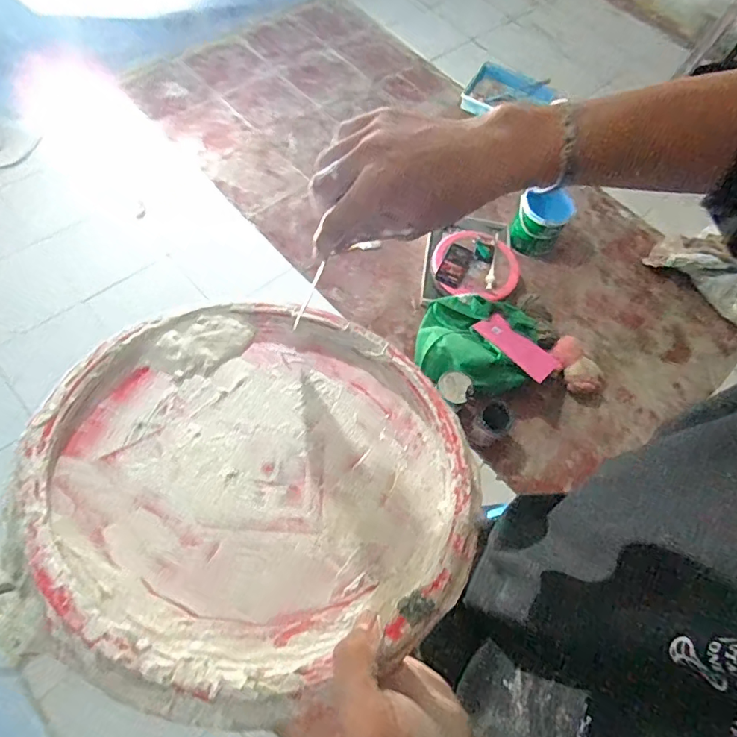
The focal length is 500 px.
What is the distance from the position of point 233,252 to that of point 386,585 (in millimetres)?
1719

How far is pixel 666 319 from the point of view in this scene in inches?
70.98

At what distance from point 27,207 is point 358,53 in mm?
1546

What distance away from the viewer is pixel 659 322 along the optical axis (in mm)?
1799

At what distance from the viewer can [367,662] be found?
26.1 centimetres

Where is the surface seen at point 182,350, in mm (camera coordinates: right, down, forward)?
(-149, -15, 398)

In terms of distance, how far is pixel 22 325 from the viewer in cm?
154.6

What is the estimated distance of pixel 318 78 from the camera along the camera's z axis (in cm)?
222.5

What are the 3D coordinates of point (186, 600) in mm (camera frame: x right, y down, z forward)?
(-108, 137, 293)

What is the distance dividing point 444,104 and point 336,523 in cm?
232.2

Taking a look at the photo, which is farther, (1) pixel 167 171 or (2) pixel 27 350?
(1) pixel 167 171

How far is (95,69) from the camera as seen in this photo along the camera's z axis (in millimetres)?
1799

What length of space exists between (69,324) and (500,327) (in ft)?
4.40

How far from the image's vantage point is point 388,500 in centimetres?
36.6

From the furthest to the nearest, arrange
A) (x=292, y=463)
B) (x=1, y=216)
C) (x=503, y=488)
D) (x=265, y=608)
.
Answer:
(x=1, y=216) → (x=503, y=488) → (x=292, y=463) → (x=265, y=608)

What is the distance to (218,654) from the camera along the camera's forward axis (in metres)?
0.28

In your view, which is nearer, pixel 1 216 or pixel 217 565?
pixel 217 565

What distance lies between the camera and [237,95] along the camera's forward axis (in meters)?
2.07

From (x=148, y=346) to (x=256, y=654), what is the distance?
235 mm

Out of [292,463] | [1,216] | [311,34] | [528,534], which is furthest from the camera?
[311,34]

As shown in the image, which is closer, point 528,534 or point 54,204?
point 528,534

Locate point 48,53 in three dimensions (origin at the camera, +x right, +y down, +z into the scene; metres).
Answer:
(-1.103, -1.088, 1.714)

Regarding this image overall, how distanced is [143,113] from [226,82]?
1.249 feet
